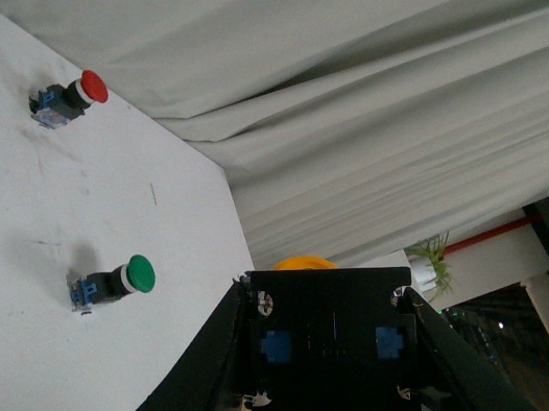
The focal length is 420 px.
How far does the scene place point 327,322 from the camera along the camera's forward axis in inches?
3.38

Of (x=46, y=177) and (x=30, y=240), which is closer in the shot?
(x=30, y=240)

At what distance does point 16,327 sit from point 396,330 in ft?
1.162

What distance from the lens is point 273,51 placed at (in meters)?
0.635

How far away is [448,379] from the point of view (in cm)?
7.0

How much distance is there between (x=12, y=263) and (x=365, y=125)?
0.798 meters

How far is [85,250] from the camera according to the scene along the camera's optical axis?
0.451 metres

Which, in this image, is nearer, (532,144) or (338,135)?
(338,135)

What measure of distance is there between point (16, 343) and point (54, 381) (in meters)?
0.048

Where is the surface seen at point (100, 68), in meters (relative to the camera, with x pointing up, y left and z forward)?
(0.191, 0.242, 0.576)

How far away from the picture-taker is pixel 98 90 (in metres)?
0.456

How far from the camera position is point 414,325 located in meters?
0.083

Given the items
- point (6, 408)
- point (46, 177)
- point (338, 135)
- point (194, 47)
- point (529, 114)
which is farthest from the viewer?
point (529, 114)

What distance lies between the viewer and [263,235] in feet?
4.393

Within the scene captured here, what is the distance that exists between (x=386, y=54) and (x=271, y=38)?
24.1 cm

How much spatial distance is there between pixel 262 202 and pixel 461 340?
3.305 feet

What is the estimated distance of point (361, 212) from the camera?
1.459 m

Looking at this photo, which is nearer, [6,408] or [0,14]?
[6,408]

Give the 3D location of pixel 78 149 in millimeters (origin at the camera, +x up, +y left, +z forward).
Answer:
(68, 238, 506)

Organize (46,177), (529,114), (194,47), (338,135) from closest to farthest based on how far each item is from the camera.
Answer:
(46,177) < (194,47) < (338,135) < (529,114)

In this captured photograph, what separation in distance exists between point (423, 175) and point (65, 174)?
1.103 metres

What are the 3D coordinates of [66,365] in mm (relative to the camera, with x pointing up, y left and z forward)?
(-142, 185, 373)

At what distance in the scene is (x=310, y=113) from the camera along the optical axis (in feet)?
2.744
